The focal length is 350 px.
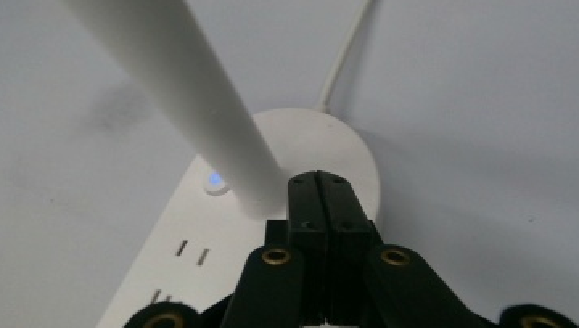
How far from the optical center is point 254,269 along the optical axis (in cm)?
6.4

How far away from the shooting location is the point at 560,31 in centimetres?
18.6

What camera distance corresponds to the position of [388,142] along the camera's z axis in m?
0.184

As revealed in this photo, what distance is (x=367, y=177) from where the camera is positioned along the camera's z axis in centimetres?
14.5

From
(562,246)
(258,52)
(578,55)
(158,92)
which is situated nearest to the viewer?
(158,92)

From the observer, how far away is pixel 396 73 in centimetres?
20.5

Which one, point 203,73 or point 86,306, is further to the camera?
point 86,306

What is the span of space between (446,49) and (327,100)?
73mm

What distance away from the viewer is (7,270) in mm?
214

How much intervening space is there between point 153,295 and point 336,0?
220 mm

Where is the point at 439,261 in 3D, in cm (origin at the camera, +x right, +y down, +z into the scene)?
(6.4, 4.1, 14.9)

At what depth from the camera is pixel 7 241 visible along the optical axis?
0.743 feet

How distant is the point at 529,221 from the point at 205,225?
0.138 m

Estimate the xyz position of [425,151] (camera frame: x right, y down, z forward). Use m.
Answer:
(0.067, -0.006, 0.176)

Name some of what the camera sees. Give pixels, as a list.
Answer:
- small lit blue button [214,179]

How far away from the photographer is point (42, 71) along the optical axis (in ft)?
1.053

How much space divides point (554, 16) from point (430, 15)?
0.204ft

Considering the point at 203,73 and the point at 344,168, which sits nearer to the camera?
the point at 203,73
